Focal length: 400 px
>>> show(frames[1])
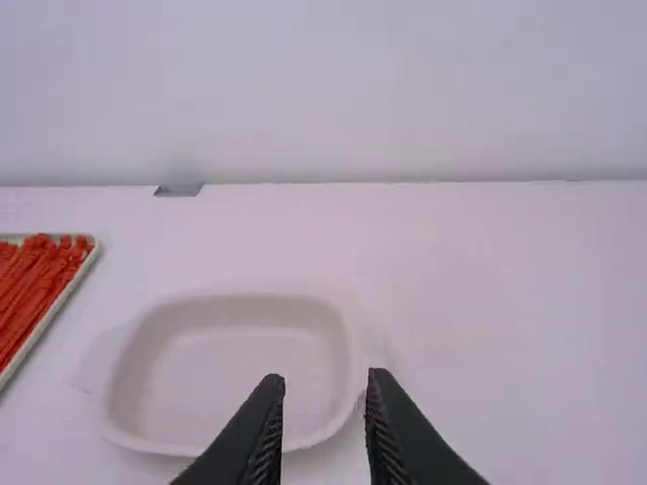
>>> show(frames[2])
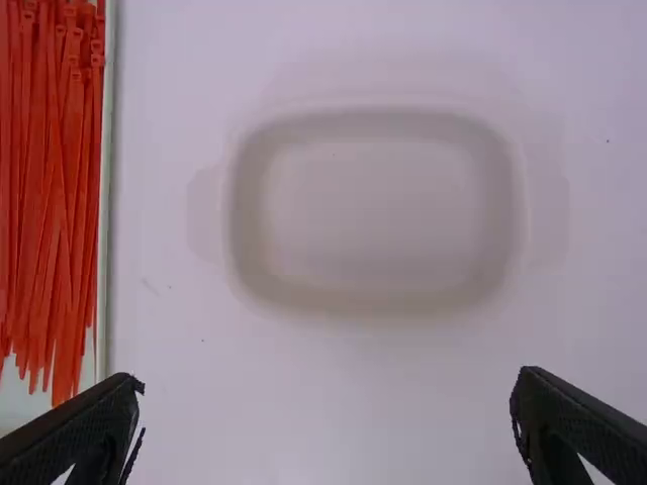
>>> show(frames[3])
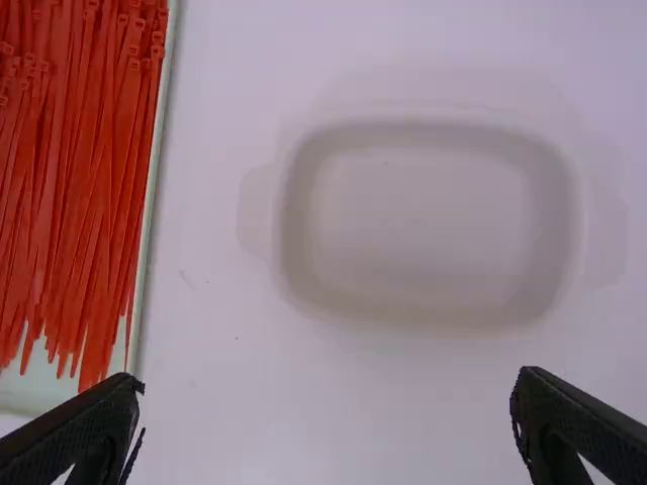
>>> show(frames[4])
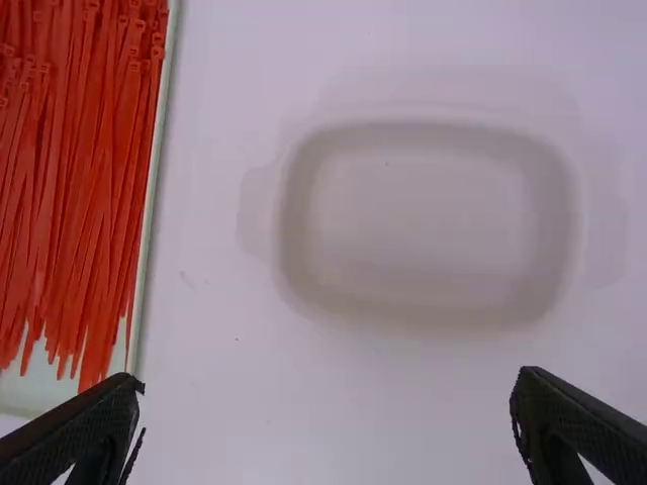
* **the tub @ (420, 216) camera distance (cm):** 28.4
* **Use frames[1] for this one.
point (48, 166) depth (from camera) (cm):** 59.3
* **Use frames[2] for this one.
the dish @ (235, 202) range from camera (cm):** 26.7
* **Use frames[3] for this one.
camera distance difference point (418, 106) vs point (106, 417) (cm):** 20.5
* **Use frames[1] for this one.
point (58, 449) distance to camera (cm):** 29.5
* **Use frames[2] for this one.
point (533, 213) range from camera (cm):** 27.3
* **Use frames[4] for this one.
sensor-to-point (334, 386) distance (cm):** 29.4
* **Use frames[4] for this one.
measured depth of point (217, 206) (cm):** 30.6
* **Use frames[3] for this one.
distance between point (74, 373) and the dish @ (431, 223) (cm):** 30.6
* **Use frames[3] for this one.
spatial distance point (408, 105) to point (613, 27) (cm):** 14.7
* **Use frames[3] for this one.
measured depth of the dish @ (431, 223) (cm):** 28.4
